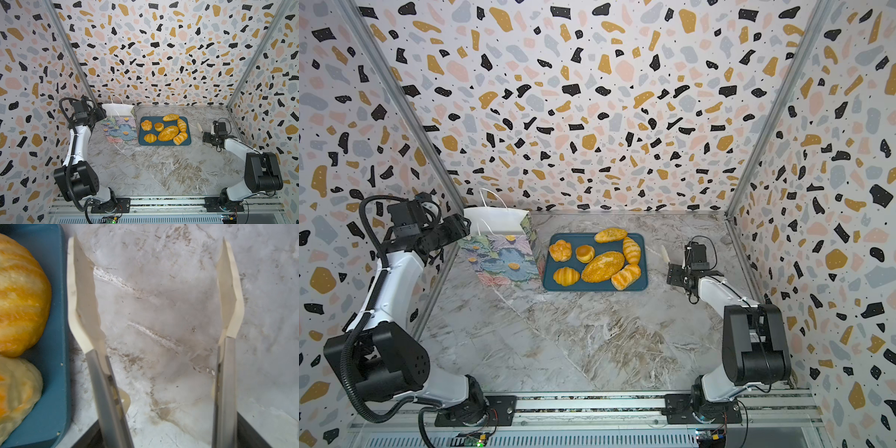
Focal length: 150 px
<question>how much do we translate the arm in the plane perpendicular to the gripper's axis to target the fake bread located at (9, 293)</question>
<answer>15.6 centimetres to the left and 5.5 centimetres up</answer>
<question>Looking down the gripper's axis, how far ahead of the tips is the fake bread located at (9, 293)?</question>
<answer>8.3 centimetres</answer>
